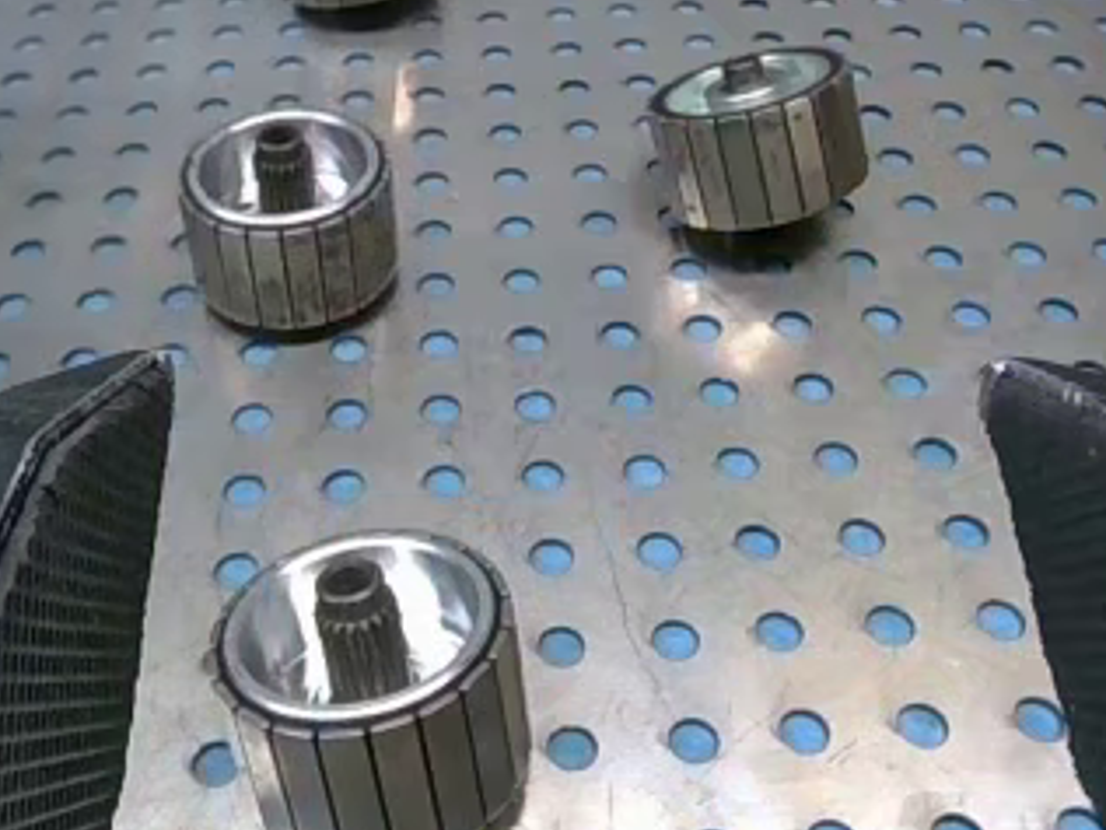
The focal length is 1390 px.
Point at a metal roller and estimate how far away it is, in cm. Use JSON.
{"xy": [365, 653], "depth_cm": 15.5}
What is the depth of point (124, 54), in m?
0.304
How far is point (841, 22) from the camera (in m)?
0.296
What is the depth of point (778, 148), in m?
0.228
